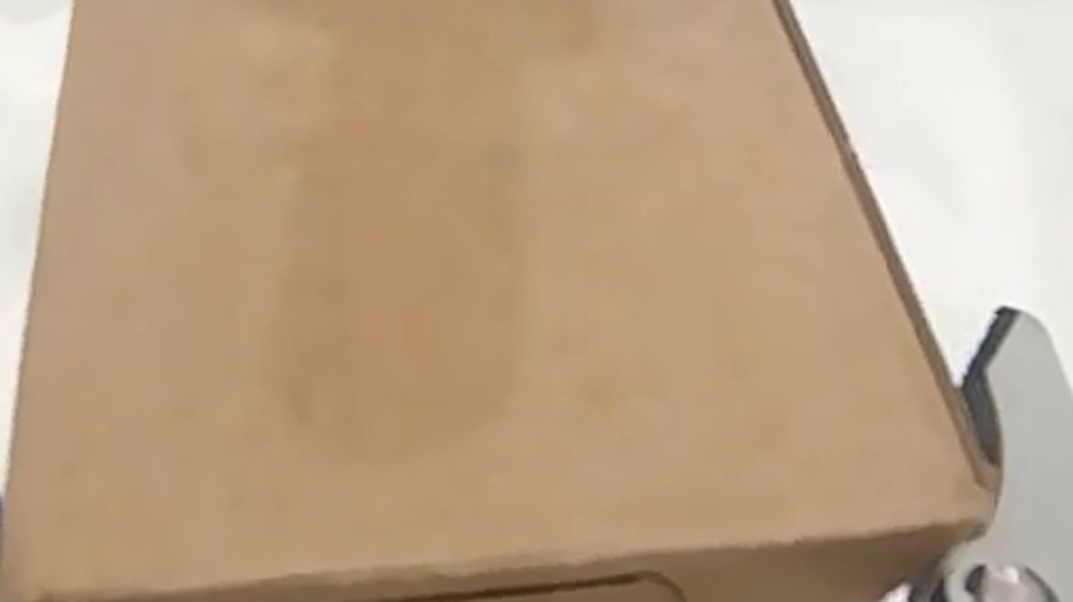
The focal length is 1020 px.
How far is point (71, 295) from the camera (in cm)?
9.6
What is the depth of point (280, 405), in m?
0.091
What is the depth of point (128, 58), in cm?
10.7
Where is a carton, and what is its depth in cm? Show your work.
Position in the image: (456, 278)
Edge pixels: (23, 355), (944, 363)
Size in the image = √((944 - 23)² + (363 - 355)²) = 921 px
Actual size ≈ 8.5 cm
Distance from the camera = focal length × actual size / size in the image = 1020 × 8.5 / 921 = 9.4 cm
